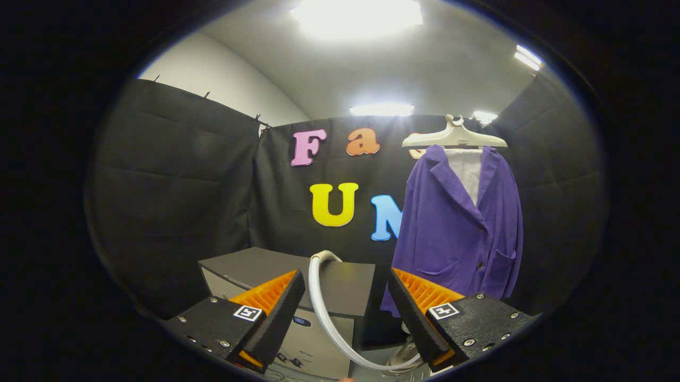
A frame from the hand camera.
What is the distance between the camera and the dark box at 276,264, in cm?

51.1 centimetres

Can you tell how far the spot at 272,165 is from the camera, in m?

1.107 metres

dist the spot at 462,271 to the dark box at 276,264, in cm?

57.1 centimetres

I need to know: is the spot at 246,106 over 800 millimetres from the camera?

Yes

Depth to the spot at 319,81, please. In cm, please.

201.3 centimetres

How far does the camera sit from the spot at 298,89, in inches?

83.1 inches

